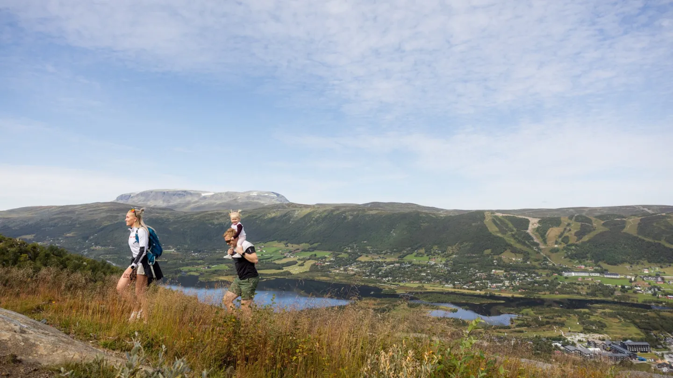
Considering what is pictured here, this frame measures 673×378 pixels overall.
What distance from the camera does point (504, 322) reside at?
156 feet

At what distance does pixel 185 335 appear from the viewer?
4.88 meters

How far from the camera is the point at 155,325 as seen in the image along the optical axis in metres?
5.21

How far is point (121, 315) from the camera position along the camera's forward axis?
5.85 m

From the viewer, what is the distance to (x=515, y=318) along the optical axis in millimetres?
50469

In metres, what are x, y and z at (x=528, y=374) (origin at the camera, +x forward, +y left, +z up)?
(5.16, -3.26, -3.15)

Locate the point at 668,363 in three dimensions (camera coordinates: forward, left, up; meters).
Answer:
(26.34, -28.75, -15.14)

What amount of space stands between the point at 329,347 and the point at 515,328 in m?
45.7

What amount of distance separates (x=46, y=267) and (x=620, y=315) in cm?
8188

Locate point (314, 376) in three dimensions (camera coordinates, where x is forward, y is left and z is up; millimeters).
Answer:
(4145, 296, -2560)

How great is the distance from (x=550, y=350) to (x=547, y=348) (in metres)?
1.91

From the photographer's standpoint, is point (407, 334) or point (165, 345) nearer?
point (165, 345)

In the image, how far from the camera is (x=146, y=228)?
7176mm

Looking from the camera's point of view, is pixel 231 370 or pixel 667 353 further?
pixel 667 353

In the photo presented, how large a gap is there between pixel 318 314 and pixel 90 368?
4.67 m

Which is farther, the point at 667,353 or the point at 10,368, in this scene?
the point at 667,353

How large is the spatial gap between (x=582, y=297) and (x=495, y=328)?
73783 mm

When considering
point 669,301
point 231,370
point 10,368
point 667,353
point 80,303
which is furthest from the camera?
point 669,301

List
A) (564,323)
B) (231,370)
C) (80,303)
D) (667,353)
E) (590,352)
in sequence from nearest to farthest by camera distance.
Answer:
(231,370), (80,303), (590,352), (667,353), (564,323)

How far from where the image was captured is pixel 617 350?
2886 centimetres

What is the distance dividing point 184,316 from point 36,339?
2769 mm

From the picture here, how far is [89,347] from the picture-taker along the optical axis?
11.7ft

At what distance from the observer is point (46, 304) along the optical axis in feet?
21.9
